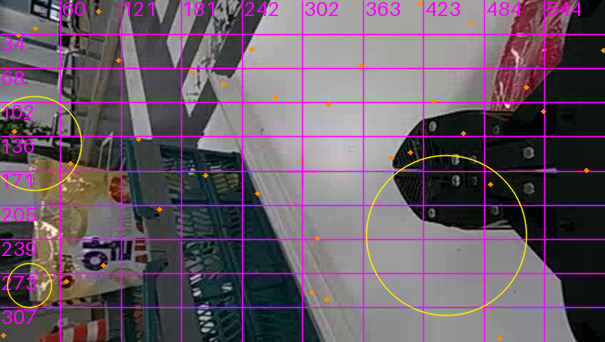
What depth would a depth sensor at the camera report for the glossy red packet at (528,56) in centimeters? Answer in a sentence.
The depth is 18.6 centimeters.
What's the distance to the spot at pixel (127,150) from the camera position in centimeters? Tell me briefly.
Maybe 36.1 centimeters.
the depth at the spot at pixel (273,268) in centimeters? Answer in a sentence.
It's roughly 36.1 centimeters from the lens.
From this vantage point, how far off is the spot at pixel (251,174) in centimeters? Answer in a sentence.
It's 37.5 centimeters away.
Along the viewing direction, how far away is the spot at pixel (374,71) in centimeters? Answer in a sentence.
I'd say 29.8 centimeters.
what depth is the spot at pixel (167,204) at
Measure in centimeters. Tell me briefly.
About 33.4 centimeters from the camera.
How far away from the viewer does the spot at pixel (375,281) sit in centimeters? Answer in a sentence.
That's 27.9 centimeters.
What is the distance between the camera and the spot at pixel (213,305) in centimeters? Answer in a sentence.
It's roughly 29.5 centimeters from the lens.
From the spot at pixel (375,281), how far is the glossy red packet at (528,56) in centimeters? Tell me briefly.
Estimated: 20.5 centimeters.
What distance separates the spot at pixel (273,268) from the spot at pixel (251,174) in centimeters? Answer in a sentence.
I get 11.4 centimeters.
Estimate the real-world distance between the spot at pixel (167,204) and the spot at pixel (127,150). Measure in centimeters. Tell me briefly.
Roughly 8.8 centimeters in a straight line.
